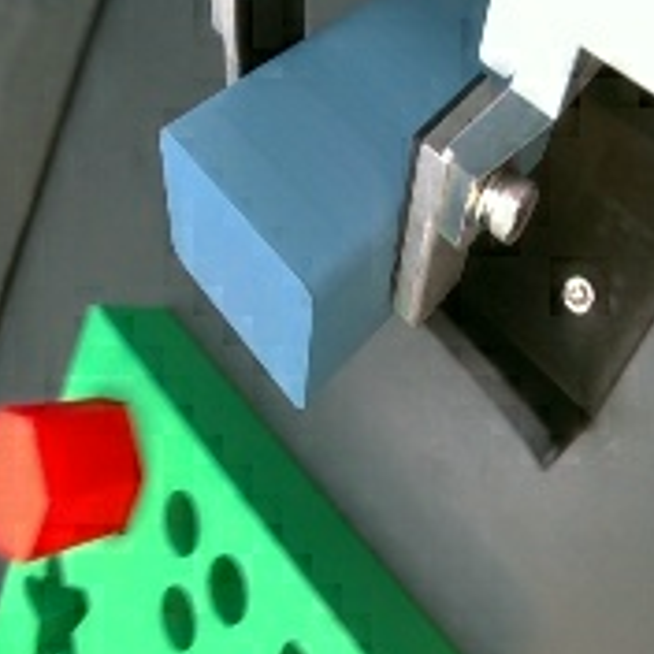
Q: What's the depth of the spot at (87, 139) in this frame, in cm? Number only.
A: 36.7
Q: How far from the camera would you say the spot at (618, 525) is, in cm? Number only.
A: 21.4
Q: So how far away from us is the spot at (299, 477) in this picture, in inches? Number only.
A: 10.8
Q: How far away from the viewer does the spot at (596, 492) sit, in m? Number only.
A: 0.217
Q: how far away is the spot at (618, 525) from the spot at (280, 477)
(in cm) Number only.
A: 13.7
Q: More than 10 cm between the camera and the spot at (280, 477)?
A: yes
